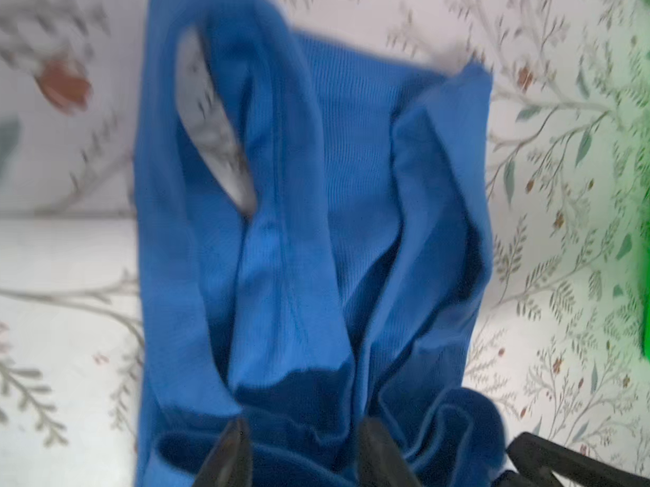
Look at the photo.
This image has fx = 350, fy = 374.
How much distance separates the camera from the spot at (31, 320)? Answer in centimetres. 12.1 cm
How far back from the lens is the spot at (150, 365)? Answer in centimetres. 13.4 cm
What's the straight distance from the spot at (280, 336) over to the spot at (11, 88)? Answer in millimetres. 128 mm
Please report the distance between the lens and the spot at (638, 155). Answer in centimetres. 33.6 cm
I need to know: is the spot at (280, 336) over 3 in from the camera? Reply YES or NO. YES
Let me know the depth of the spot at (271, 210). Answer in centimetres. 14.9 cm
